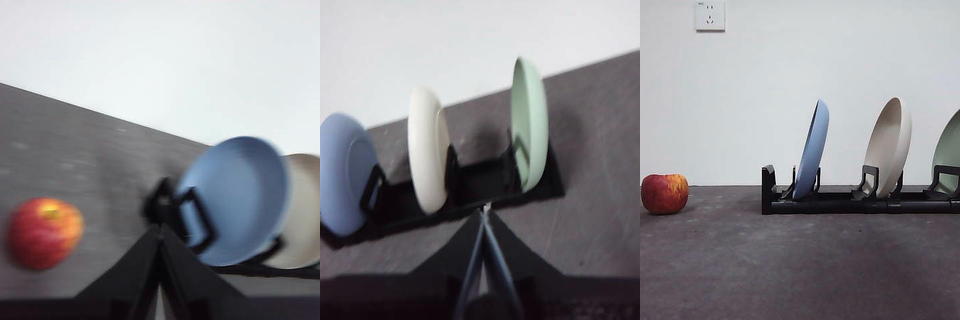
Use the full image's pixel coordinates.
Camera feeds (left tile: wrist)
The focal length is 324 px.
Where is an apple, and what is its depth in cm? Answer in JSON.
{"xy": [44, 231], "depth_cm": 35.1}
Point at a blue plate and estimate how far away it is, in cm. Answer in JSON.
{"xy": [236, 197], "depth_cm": 50.7}
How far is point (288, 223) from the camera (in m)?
0.551
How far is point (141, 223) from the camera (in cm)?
52.2
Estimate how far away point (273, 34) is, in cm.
72.3
